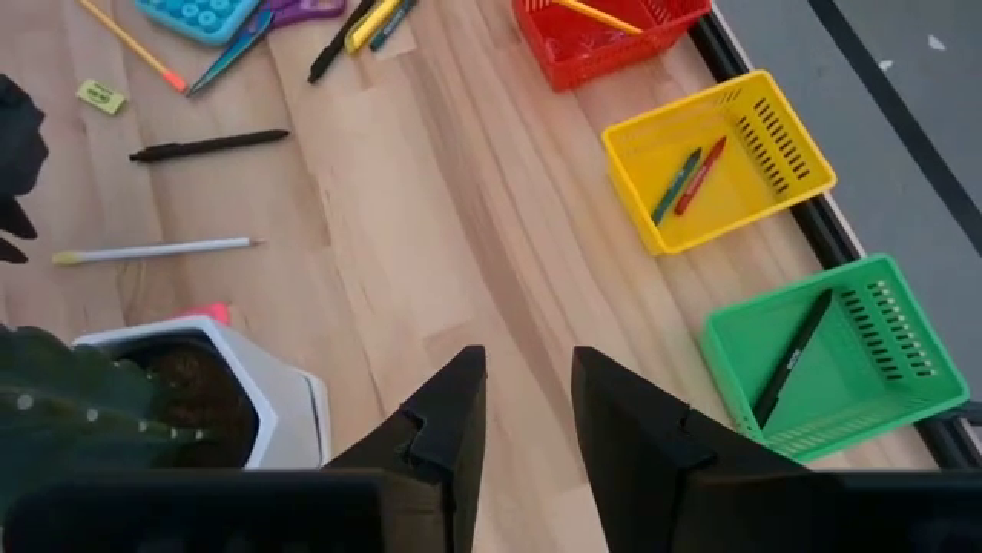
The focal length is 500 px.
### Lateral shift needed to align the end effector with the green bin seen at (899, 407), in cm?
Roughly 28.7 centimeters right.

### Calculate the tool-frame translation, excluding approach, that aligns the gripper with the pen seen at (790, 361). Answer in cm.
The gripper should go 23.1 centimeters right and 14.4 centimeters down.

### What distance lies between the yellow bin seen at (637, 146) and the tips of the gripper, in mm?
Approximately 366 millimeters.

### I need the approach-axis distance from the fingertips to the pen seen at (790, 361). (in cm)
25.1 centimeters.

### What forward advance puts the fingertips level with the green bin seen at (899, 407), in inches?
8.1 inches.

